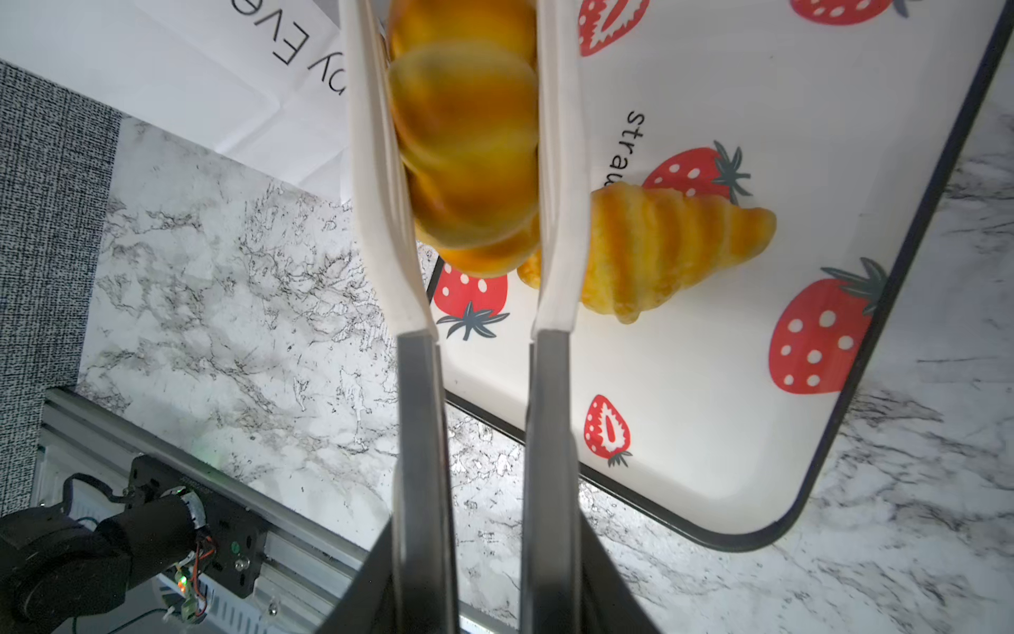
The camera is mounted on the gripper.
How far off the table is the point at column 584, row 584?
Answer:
approximately 7.8 in
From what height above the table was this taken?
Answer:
approximately 10.5 in
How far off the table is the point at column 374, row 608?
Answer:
approximately 8.4 in
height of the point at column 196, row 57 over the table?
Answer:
approximately 6.0 in
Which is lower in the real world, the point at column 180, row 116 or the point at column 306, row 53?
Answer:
the point at column 306, row 53
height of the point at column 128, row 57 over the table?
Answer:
approximately 6.7 in
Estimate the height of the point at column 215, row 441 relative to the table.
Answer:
approximately 0.0 in
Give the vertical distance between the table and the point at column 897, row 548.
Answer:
approximately 0.0 in
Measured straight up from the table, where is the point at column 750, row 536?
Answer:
approximately 0.7 in
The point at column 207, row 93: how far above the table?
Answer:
approximately 5.5 in
